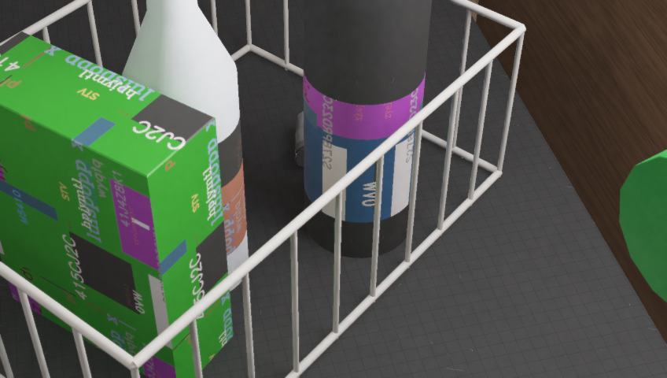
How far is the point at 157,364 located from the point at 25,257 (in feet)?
0.399

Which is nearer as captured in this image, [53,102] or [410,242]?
[53,102]

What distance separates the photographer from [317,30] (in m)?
0.716

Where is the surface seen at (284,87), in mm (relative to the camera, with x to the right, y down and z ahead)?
(-46, -94, 1002)

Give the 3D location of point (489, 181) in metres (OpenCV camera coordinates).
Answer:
(0.131, -0.006, 0.902)

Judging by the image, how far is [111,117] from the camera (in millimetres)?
643

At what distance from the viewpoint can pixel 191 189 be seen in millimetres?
654

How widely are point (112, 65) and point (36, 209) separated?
34.5 cm

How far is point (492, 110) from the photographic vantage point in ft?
3.220

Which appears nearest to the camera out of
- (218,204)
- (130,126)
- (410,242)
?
(130,126)

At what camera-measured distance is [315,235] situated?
0.853 m

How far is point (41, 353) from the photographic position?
66.7cm

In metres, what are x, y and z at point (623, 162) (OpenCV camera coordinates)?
(0.327, -0.030, 1.208)

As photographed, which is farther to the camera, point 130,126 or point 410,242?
point 410,242

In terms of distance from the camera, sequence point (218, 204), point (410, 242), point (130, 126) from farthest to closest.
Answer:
point (410, 242)
point (218, 204)
point (130, 126)

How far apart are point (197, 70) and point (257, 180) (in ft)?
0.790

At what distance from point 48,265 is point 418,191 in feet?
1.038

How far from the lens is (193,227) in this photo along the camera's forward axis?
67.4 cm

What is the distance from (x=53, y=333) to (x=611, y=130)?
2.307ft

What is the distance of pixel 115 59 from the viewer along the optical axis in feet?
3.380

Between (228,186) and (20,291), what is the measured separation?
177 millimetres

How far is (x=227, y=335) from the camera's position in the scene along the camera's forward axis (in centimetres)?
78.0
